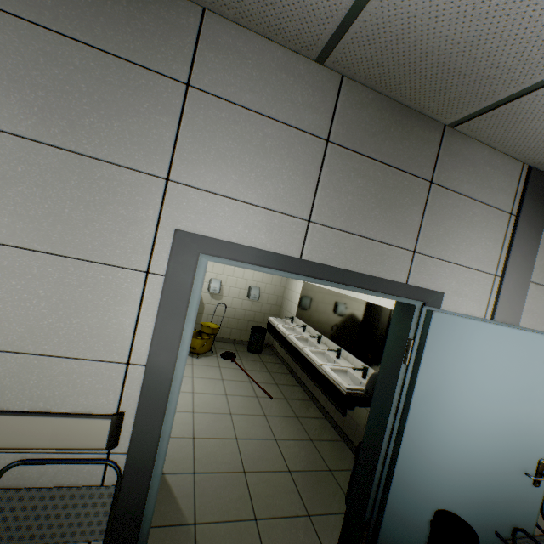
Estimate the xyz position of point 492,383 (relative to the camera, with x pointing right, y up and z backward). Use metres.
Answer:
(1.62, -0.82, -2.00)

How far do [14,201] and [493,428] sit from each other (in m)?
3.29

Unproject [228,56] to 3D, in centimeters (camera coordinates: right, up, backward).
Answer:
(-23, 113, -142)

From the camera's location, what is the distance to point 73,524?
1.33m

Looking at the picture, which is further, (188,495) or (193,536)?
(188,495)

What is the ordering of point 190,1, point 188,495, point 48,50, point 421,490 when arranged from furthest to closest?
point 188,495 > point 421,490 > point 190,1 > point 48,50

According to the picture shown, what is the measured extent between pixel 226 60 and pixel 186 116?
0.37m

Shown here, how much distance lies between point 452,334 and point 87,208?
7.69 ft

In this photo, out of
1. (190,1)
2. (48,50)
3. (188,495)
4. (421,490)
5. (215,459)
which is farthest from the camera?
(215,459)

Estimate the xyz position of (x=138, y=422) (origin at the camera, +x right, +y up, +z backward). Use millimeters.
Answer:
(-710, -796, -1442)

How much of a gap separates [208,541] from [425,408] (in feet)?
6.15

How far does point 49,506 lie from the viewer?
51.4 inches

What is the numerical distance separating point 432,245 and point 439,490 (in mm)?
1777

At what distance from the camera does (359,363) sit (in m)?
3.72

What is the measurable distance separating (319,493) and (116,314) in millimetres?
2698

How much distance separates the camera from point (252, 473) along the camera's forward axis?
9.10ft

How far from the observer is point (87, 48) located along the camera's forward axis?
49.1 inches

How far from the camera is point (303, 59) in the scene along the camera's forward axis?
1.54 metres

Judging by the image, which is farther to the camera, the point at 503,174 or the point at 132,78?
the point at 503,174

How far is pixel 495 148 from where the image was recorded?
1.96 metres

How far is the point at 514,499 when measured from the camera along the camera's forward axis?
2133 mm

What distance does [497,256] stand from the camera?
211cm

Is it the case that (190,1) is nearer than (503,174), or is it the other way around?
(190,1)
